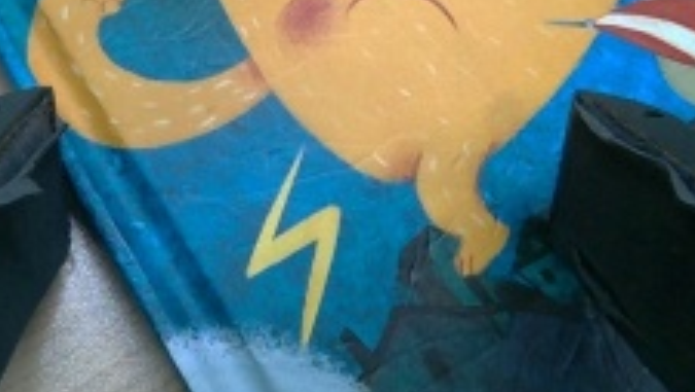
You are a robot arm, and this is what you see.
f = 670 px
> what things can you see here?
a blue illustrated book with a yellow-orange creature, a yellow lightning bolt, dark building-like shapes and a red and white pointed shape, plus two black gripper fingers and a bit of greyish surface.
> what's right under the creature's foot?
its foot is on top of some dark, building-like shapes.
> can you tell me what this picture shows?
it's a close-up from a gripper camera of what looks like an illustrated book cover, with a cartoon creature on a blue background and a dark gripper finger on each side.
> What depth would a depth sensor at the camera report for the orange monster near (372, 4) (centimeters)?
about 10.6 cm
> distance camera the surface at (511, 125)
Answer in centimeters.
about 10.4 cm
